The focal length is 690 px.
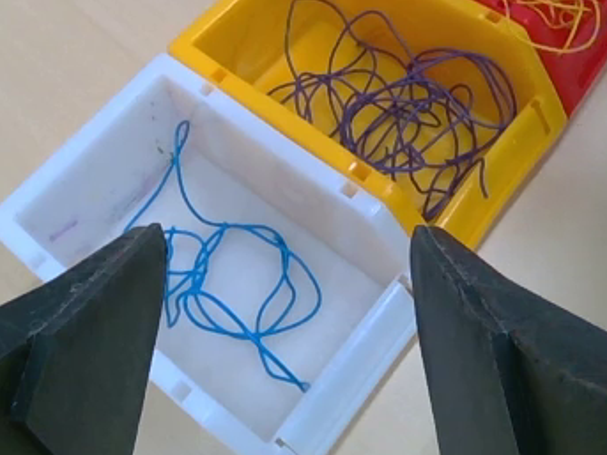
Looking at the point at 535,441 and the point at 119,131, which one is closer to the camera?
the point at 535,441

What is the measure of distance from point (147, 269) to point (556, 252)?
0.296m

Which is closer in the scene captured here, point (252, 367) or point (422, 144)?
point (252, 367)

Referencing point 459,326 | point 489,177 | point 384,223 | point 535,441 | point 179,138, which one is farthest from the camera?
point 179,138

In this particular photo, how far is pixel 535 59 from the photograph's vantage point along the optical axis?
341 mm

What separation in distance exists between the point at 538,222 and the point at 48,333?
0.338 m

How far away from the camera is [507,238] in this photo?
382 millimetres

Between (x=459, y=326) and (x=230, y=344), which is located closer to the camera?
(x=459, y=326)

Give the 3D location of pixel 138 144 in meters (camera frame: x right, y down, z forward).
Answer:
(-0.085, -0.043, 0.358)

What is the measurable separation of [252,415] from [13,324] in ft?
0.893

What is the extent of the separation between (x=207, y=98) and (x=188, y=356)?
134 millimetres

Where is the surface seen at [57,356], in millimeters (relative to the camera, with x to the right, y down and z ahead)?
(-31, 16, 89)

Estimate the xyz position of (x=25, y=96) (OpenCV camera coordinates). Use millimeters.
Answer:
(-178, -84, 438)

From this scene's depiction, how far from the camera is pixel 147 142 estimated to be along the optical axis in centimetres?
36.2

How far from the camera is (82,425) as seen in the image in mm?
99

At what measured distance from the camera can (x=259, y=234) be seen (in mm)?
390

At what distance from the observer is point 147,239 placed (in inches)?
5.29

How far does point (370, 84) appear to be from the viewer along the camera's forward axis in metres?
0.412

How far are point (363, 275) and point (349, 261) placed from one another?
1.1cm

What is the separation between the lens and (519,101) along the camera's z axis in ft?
1.182

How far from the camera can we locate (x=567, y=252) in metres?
0.377

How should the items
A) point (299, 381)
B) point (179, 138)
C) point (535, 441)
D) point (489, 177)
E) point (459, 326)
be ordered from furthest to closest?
point (179, 138), point (299, 381), point (489, 177), point (459, 326), point (535, 441)

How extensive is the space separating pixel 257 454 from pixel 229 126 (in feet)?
0.502
